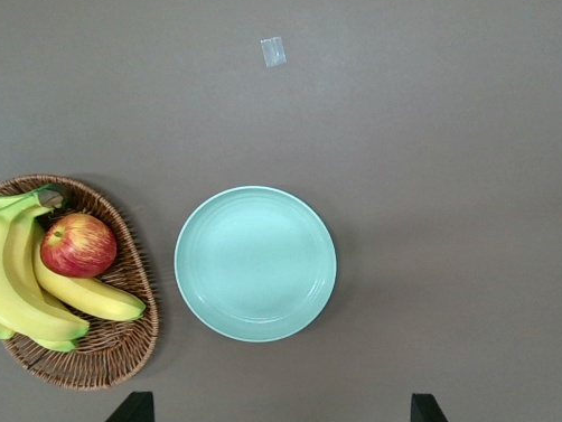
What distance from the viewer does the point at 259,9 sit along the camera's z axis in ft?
1.679

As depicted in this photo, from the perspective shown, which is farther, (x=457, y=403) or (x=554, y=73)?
(x=457, y=403)

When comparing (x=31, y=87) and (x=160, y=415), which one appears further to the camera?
(x=160, y=415)

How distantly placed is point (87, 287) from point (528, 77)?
578mm

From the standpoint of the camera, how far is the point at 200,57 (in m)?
0.525

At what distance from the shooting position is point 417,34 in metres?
0.502

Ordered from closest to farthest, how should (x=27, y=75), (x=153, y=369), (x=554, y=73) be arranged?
(x=554, y=73)
(x=27, y=75)
(x=153, y=369)

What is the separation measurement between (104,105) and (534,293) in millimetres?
589

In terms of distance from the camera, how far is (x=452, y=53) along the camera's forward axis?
50.2cm

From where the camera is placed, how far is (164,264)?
1.858 feet

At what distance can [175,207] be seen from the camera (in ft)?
1.816

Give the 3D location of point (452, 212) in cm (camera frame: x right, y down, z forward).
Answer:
(21.5, 0.1, 52.9)

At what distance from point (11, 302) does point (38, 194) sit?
0.119 meters

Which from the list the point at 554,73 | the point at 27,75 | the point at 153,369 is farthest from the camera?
the point at 153,369

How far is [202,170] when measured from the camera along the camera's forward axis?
1.786 ft

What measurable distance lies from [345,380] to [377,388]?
47mm

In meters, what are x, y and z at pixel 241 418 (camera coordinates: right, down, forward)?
(-0.056, 0.290, 0.594)

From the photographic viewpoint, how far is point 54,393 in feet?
1.995

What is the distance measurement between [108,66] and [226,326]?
1.132ft

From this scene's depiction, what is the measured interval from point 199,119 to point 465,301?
1.335ft

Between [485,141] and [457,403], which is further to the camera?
[457,403]

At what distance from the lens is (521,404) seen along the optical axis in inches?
22.07

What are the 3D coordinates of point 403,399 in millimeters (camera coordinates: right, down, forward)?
(169, 260, 572)
